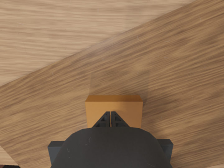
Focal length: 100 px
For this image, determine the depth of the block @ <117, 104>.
16 centimetres
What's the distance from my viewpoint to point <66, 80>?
18 centimetres
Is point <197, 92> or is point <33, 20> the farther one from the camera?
Point <197, 92>
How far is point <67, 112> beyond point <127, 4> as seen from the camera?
5 centimetres
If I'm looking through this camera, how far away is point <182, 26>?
15 centimetres
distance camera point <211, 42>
15 centimetres
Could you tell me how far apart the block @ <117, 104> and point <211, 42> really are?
17 centimetres
